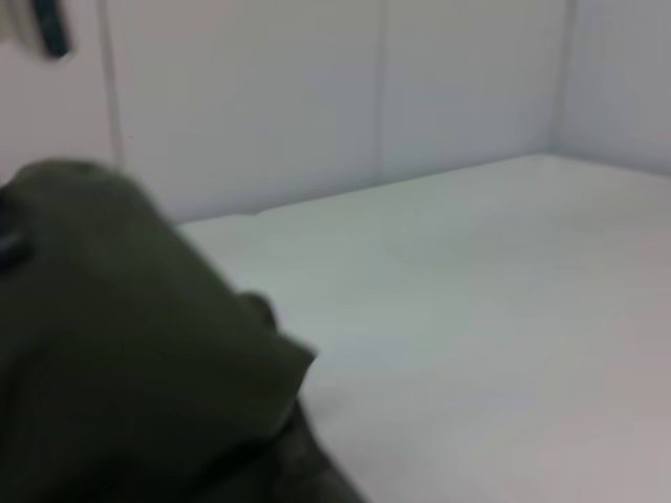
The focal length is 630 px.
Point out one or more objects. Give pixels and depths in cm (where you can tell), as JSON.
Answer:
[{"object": "shirt", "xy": [115, 347]}, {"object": "table", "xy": [472, 304], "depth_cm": 56.3}]

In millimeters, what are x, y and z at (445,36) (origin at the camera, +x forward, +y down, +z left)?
(964, -328, -156)

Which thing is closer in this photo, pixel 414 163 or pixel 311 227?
pixel 311 227

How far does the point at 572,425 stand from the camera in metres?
0.394

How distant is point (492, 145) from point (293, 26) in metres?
0.426

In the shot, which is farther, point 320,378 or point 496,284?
point 496,284

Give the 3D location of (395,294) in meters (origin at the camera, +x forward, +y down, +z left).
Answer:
(0.588, 0.039, -0.050)

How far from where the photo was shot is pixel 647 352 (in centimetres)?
47.8

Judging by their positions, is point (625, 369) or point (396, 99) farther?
point (396, 99)

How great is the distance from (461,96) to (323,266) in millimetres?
495

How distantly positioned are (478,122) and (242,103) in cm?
42.3

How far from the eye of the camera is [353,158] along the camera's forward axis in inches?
37.40

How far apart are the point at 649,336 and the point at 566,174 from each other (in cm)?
56.0

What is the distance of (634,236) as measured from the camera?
2.393 feet

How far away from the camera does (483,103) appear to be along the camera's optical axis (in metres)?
1.050

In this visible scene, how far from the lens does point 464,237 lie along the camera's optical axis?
741 mm

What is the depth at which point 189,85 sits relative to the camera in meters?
0.785

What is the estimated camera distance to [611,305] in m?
0.558
